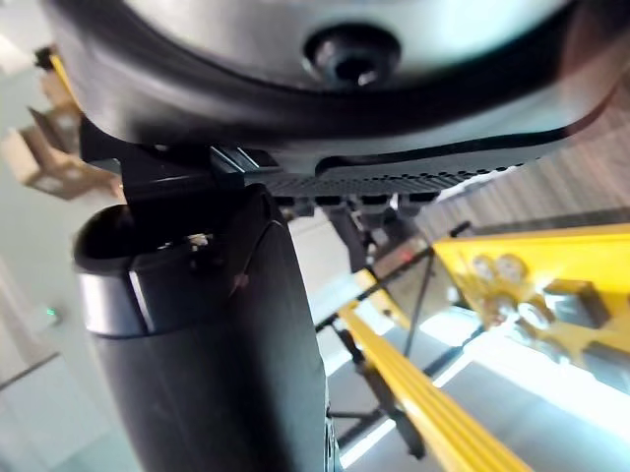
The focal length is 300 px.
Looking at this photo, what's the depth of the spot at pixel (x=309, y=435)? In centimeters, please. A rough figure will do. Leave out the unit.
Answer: 8
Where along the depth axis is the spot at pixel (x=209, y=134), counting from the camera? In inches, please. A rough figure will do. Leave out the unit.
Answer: 2
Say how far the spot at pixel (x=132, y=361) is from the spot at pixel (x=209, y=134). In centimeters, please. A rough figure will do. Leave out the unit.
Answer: 4
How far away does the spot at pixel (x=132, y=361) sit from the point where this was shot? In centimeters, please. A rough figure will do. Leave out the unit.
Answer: 5
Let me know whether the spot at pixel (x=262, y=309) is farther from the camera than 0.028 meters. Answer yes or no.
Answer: yes
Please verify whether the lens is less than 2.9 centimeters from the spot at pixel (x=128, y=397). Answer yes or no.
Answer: no
